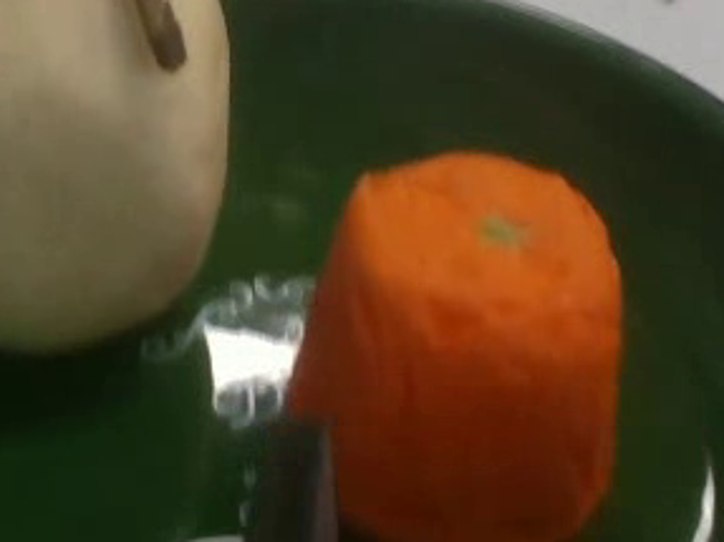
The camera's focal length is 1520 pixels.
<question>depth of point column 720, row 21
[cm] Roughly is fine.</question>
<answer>42</answer>
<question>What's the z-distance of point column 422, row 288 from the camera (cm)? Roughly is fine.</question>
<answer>24</answer>
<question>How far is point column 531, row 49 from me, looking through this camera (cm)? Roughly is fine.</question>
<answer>34</answer>
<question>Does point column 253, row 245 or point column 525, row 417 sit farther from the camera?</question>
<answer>point column 253, row 245</answer>
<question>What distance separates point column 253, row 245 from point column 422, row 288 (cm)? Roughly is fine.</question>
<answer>8</answer>
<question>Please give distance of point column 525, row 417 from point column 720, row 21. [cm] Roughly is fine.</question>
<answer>21</answer>
